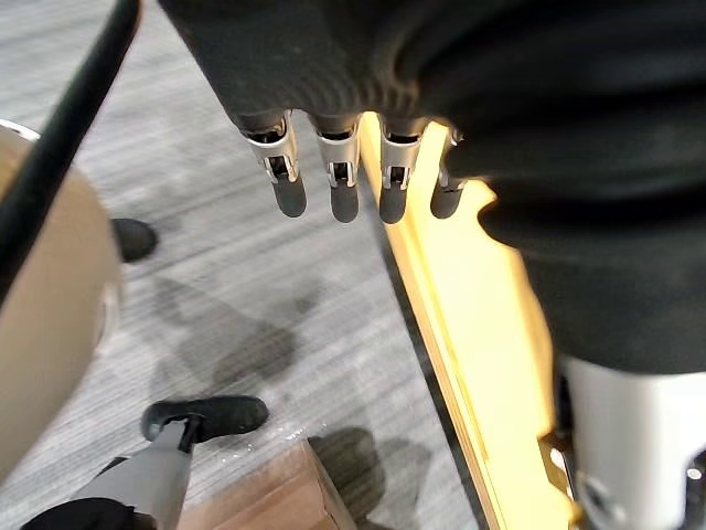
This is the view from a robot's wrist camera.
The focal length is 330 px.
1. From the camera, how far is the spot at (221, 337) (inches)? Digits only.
21.8
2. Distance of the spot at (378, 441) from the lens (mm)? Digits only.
676
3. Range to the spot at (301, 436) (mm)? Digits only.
615
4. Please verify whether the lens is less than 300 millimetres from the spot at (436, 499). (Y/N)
N
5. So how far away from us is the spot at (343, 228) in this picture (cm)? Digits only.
60.9
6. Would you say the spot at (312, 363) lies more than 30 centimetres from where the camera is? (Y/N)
Y
